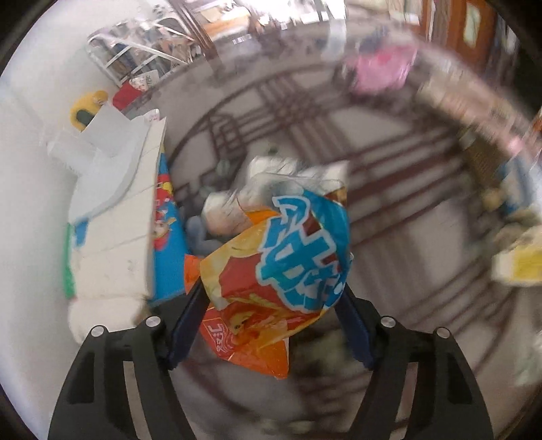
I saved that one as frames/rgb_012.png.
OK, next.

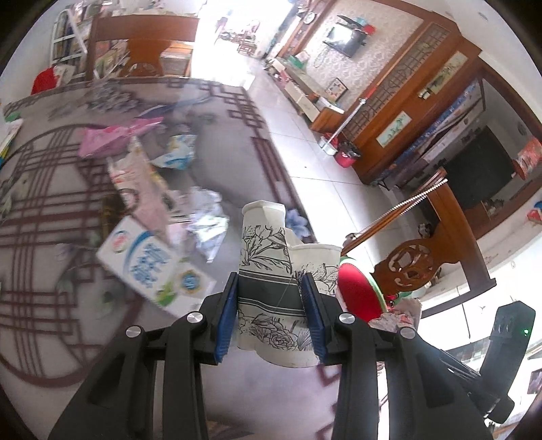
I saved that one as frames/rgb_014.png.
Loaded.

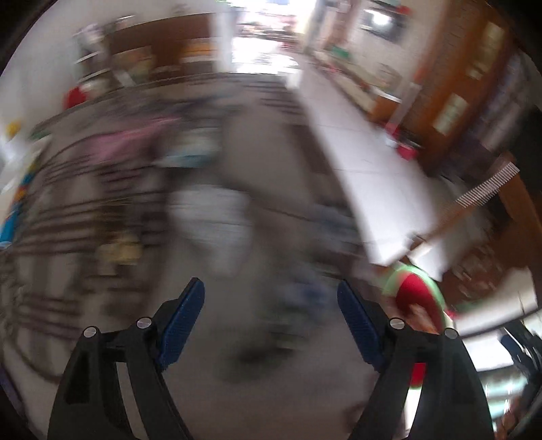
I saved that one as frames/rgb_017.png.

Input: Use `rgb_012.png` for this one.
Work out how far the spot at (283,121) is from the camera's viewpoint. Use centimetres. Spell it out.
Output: twenty-one centimetres
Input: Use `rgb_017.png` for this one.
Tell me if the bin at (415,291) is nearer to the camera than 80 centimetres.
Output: yes
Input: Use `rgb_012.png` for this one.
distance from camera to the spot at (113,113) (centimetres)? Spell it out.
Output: eighteen centimetres
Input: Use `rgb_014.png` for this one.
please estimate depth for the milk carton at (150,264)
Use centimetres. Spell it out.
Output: sixteen centimetres
